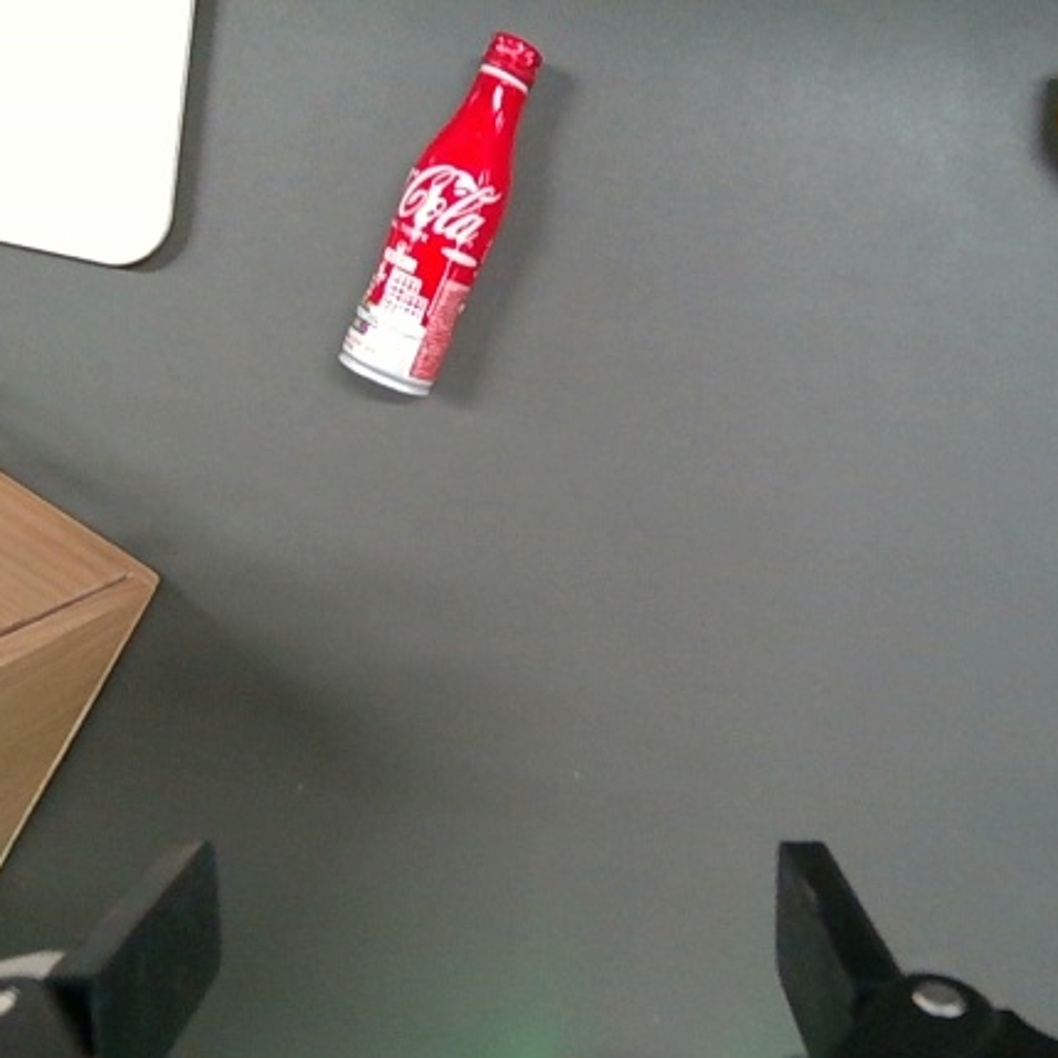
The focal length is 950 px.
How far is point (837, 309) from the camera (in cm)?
51.8
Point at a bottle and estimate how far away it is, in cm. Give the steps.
Position in the image: (455, 188)
Opposite edges: (381, 384), (517, 37)
Size in pixels = sqrt((517 - 381)^2 + (384 - 37)^2) = 373 px
Real size: about 18.6 cm
Distance = focal length * real size / size in pixels = 950 * 18.6 / 373 = 47.4 cm
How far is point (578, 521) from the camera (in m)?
0.56
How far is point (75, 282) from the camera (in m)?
0.55
